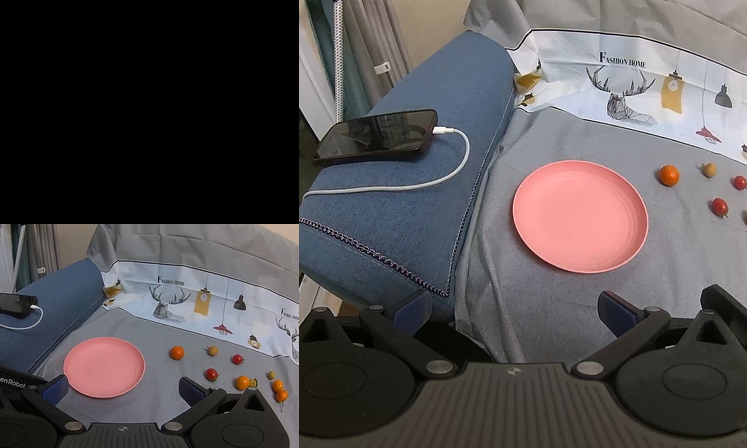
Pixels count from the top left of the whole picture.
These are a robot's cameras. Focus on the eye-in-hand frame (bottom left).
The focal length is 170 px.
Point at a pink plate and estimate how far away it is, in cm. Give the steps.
Position in the image: (103, 366)
Edges: (63, 372), (145, 363)
Size in the image = sqrt((145 - 63)^2 + (372 - 363)^2) = 82 px
Real size ≈ 20.0 cm
Distance from the camera = focal length * real size / size in the image = 170 * 20.0 / 82 = 41.5 cm
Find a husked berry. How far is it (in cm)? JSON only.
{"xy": [252, 382], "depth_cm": 35.2}
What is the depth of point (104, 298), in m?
0.712
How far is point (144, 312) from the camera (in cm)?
64.0
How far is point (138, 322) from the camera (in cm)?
59.6
